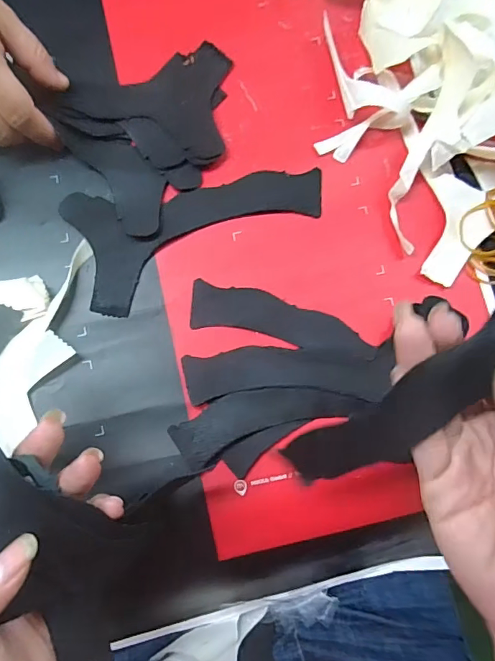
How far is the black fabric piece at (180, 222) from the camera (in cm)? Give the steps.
Edges: (61, 217), (321, 187)
Actual span: about 19.0 cm
Apparent span = sqrt((321 - 61)^2 + (217 - 187)^2) = 262 px
Focal length: about 470 px
Distance = focal length * actual span / apparent span = 470 * 19.0 / 262 = 34.1 cm
